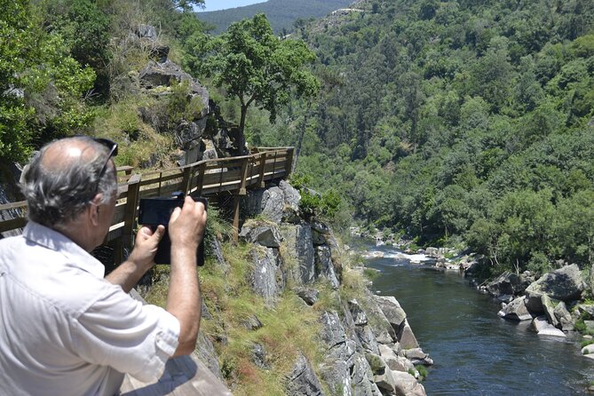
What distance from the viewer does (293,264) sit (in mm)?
16984

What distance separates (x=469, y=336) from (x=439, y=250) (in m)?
34.0

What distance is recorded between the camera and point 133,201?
966 centimetres

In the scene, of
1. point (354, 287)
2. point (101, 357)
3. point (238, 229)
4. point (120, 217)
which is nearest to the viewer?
point (101, 357)

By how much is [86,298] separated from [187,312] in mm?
370

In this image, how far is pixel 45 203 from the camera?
6.02 ft

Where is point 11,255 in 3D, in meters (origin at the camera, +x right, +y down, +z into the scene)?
(-0.88, 0.18, 1.81)

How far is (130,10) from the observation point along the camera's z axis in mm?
21344

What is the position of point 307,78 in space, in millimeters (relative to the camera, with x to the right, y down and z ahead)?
(450, -5041, 24875)

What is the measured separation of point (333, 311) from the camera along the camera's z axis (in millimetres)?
15969

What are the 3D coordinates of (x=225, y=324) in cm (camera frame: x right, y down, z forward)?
(-137, 242, 1127)

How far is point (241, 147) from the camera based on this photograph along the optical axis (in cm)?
2334

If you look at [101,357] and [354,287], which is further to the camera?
[354,287]

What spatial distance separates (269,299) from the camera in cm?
1448

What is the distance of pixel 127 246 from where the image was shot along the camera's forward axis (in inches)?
389

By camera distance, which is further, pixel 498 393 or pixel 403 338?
pixel 403 338

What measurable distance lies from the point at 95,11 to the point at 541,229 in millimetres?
39048

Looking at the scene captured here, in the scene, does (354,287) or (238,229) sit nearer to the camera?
(238,229)

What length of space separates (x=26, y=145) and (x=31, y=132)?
0.91ft

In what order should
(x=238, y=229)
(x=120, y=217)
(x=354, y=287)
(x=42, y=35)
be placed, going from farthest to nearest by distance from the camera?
(x=354, y=287)
(x=238, y=229)
(x=42, y=35)
(x=120, y=217)

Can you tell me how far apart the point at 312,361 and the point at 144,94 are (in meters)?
9.88

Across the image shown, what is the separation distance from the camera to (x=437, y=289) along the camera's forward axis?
142 feet

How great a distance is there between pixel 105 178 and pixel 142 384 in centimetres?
71
